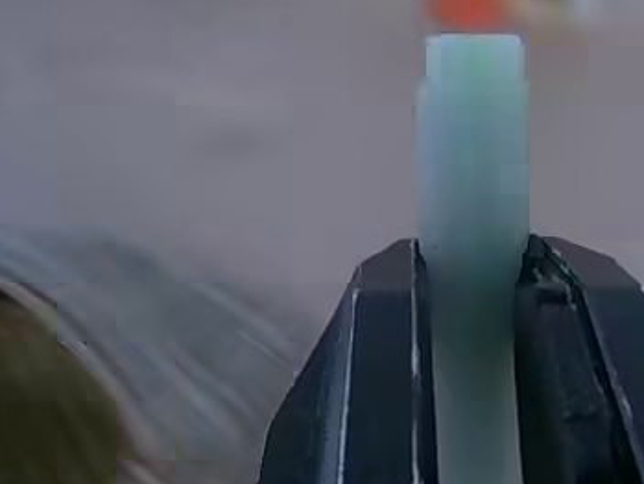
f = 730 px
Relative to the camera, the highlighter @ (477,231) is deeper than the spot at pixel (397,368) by two centimetres.
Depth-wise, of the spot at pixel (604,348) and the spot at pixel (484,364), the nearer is the spot at pixel (604,348).
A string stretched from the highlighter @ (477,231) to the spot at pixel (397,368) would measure three centimetres.
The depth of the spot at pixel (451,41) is nine centimetres.
